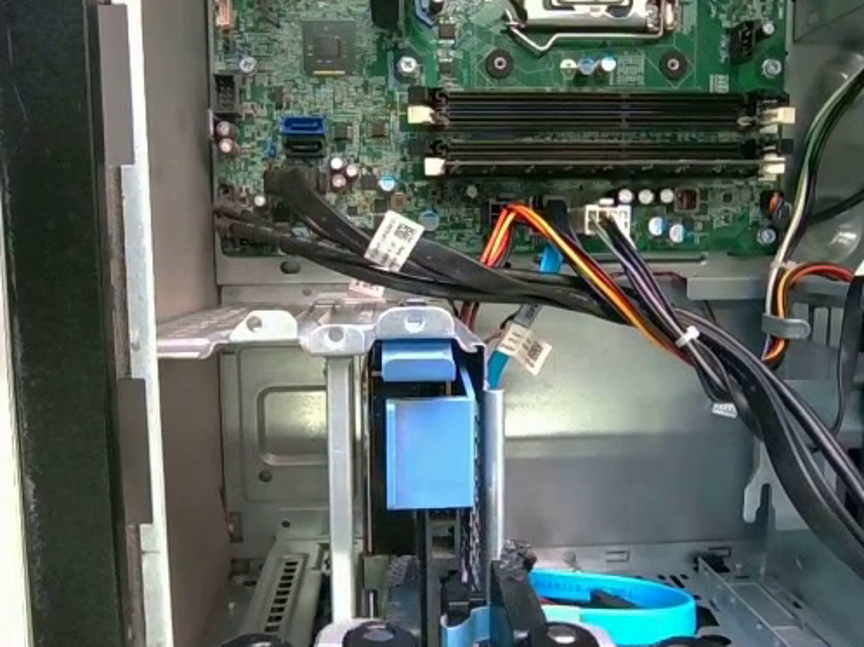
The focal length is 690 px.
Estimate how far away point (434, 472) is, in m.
0.161
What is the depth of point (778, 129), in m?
0.290
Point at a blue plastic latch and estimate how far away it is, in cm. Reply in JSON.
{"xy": [429, 431], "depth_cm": 16.0}
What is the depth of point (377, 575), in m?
0.171
